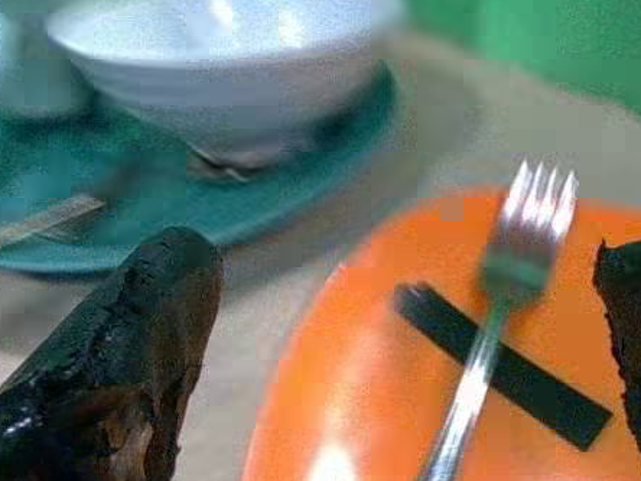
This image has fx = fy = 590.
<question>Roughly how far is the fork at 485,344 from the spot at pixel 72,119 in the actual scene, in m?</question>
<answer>Roughly 0.217 meters.</answer>
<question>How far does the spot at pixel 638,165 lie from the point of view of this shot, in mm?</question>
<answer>251 millimeters.</answer>
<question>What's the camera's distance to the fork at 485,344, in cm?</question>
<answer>I'd estimate 17.7 centimeters.</answer>
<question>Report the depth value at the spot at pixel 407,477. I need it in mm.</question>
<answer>It's 151 millimeters away.</answer>
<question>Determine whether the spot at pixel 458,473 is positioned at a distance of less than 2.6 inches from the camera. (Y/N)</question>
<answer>N</answer>
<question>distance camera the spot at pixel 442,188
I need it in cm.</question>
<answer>It's roughly 25.2 centimeters from the lens.</answer>
